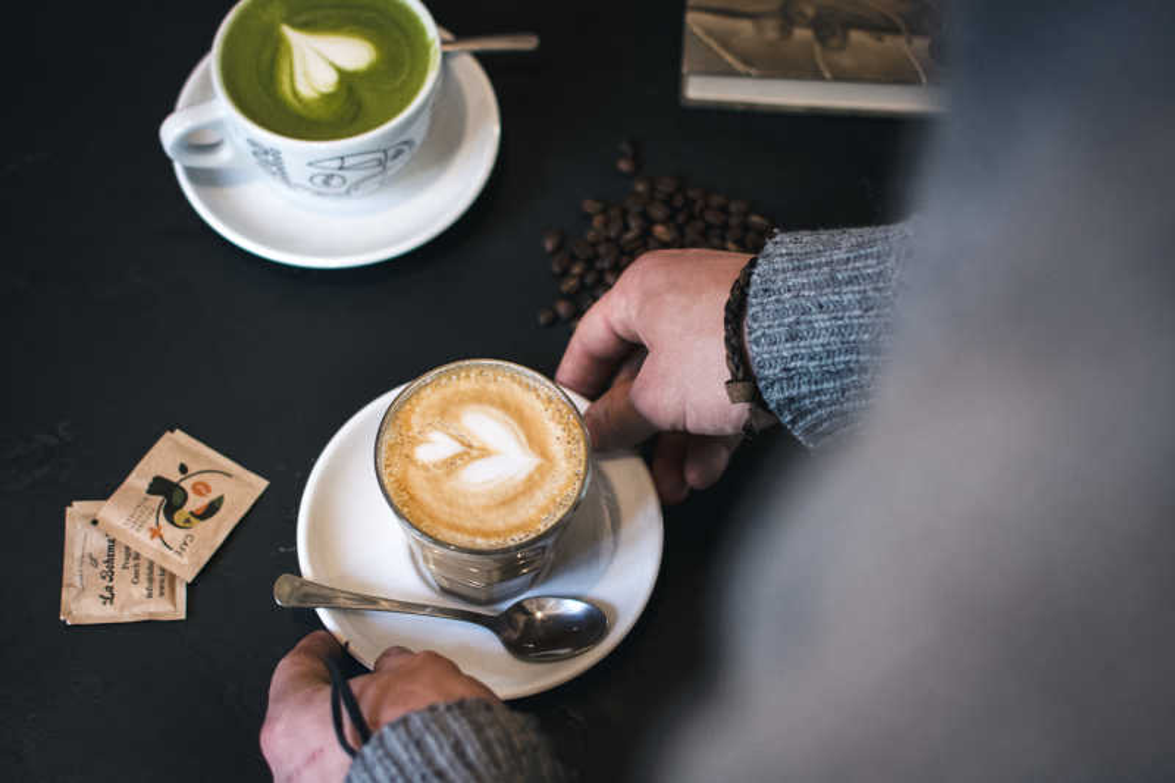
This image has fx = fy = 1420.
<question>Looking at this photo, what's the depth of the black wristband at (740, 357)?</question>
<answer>approx. 54.2 cm</answer>
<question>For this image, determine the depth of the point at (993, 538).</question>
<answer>approx. 34.8 cm</answer>
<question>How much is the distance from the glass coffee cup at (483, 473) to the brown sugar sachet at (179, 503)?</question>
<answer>approx. 14.2 cm</answer>
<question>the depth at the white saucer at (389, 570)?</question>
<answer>approx. 56.8 cm</answer>
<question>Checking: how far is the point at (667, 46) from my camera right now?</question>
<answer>approx. 72.6 cm</answer>
